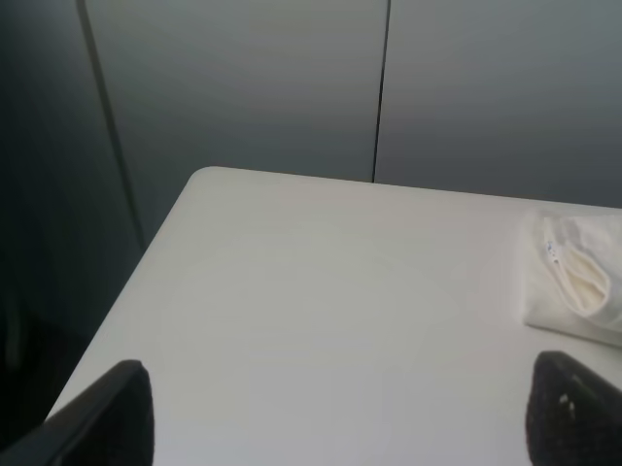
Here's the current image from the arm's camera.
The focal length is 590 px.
Operator: Range to the spot at pixel (105, 194)? (in inches) Number only.
Robot: 43.1
Operator: How far does the camera sit from the spot at pixel (37, 284)? (in inches) Number only.
Robot: 52.4
Operator: Please tell me the depth of the spot at pixel (616, 185) as seen from the camera. (in inches) Number only.
Robot: 35.0
Operator: depth from camera for the spot at pixel (204, 247)
(in inches) Number only.
Robot: 27.3
Operator: How far is the spot at pixel (199, 179) from me, looking through this camera? (in inches) Number only.
Robot: 31.3
